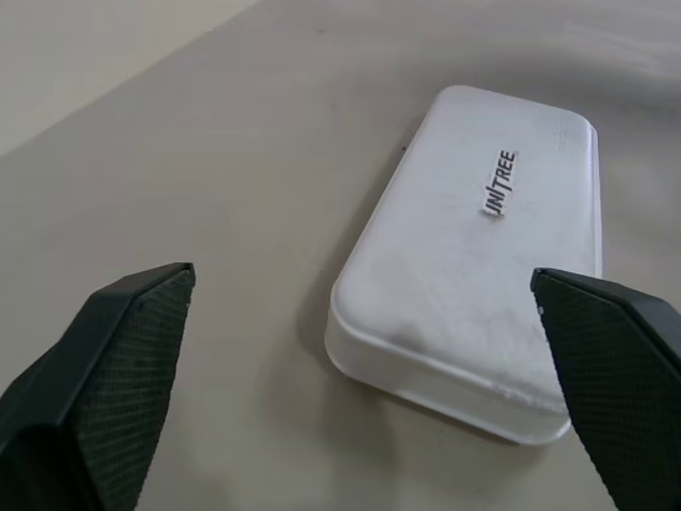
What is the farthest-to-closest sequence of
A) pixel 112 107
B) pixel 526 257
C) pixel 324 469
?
1. pixel 112 107
2. pixel 526 257
3. pixel 324 469

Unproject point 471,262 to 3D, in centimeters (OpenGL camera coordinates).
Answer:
(4.5, -0.3, -17.0)

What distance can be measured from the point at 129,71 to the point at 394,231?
0.234 m

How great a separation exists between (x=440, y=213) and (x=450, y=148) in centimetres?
4.9

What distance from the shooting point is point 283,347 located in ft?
0.541

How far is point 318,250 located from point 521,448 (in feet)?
0.334

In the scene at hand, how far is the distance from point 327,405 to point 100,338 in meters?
0.098

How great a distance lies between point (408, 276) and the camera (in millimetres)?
162

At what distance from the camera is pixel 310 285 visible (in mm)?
186

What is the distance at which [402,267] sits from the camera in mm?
165

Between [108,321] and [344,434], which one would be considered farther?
[344,434]

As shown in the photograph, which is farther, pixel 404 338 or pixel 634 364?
pixel 404 338

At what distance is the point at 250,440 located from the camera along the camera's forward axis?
0.140 m

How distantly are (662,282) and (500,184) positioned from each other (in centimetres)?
8.4

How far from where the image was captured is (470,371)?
5.46 inches

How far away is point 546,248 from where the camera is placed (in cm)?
18.0

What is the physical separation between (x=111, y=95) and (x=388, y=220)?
0.676 feet

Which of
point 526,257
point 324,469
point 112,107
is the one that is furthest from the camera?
point 112,107

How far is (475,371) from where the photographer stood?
139mm

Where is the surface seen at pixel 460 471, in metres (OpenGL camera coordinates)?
(0.035, -0.063, -0.143)

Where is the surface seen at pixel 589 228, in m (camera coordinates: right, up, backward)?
(0.097, 0.011, -0.192)

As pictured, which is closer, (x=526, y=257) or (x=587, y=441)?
(x=587, y=441)

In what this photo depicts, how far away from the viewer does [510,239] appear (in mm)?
181
